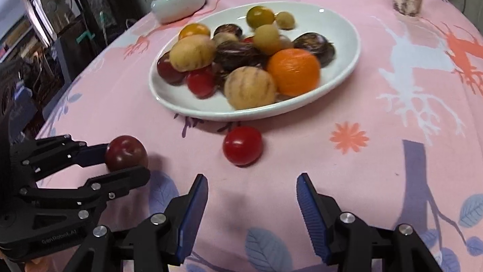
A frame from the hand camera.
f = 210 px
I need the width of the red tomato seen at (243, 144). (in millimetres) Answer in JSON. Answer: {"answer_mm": 31}
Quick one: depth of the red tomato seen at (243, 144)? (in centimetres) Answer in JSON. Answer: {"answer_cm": 15.5}
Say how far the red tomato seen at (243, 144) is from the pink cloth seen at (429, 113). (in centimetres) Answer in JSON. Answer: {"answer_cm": 18.3}
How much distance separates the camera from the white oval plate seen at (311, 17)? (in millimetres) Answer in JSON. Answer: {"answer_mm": 266}
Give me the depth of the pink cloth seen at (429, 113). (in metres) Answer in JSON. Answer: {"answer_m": 0.150}
